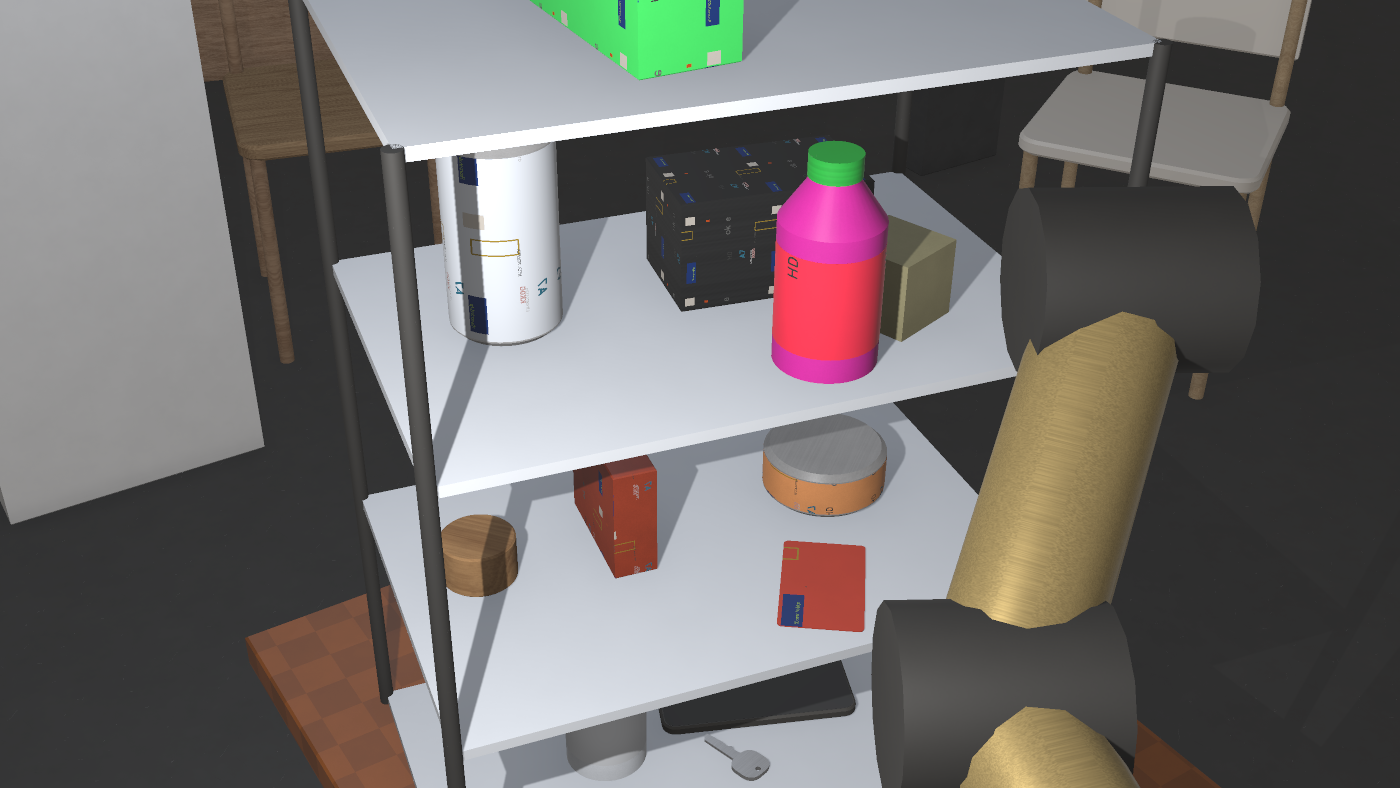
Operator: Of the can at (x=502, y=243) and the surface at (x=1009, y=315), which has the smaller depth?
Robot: The surface at (x=1009, y=315).
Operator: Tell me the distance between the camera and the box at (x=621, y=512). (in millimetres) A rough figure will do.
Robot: Approximately 976 mm.
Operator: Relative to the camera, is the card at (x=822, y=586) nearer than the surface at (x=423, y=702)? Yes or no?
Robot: Yes.
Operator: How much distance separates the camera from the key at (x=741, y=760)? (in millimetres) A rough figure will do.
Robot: Approximately 1113 mm.
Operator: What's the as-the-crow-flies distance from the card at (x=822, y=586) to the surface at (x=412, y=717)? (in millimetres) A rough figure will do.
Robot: Approximately 347 mm.
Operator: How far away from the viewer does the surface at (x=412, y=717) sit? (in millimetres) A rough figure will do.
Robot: Approximately 1150 mm.
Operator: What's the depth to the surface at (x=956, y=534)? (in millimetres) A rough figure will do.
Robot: Approximately 1046 mm.
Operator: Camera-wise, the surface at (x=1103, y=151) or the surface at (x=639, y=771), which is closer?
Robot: The surface at (x=639, y=771).
